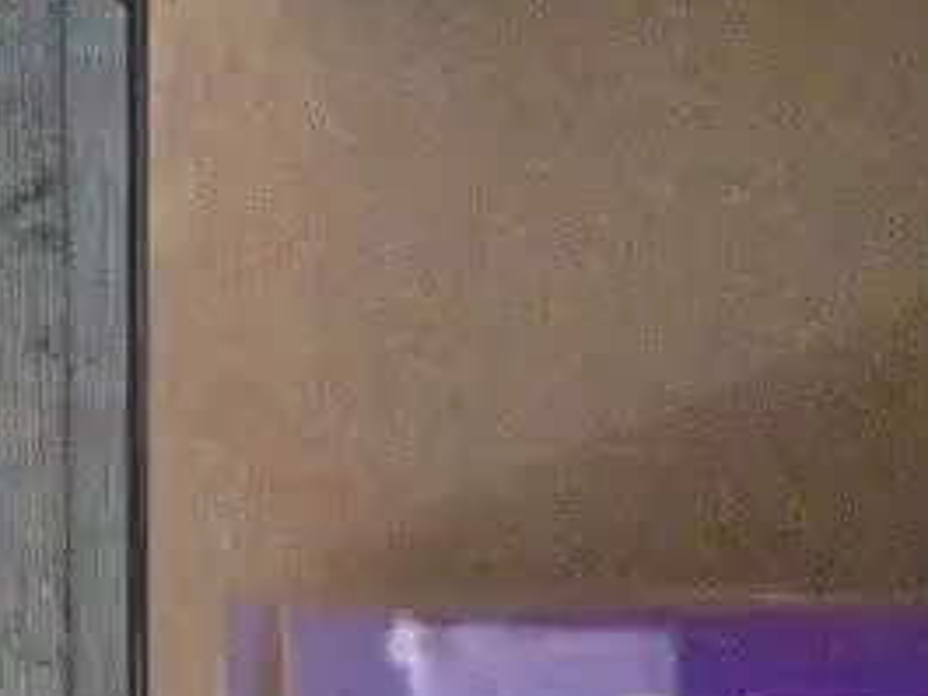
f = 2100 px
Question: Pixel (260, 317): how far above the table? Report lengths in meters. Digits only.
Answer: 0.000

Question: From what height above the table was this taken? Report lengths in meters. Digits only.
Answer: 0.316

